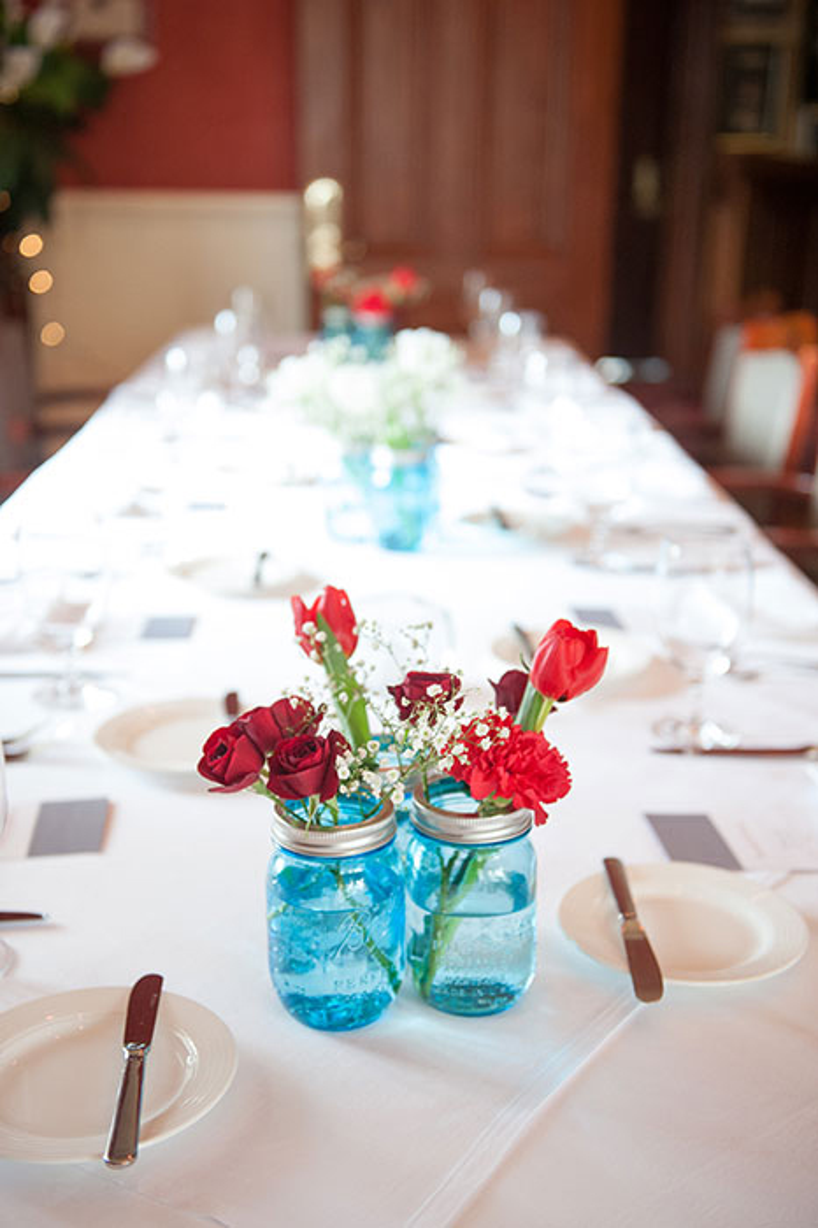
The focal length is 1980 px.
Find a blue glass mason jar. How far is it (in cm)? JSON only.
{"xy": [469, 902], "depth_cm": 115.8}
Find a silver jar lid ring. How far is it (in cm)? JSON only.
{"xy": [334, 834], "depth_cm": 111.9}
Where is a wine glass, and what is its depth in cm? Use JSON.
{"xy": [703, 620], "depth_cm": 163.3}
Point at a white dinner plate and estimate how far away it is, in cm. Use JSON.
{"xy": [690, 923], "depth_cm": 128.3}
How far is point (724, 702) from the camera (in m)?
1.702
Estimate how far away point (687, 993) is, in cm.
121.5
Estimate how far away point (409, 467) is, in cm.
214.4
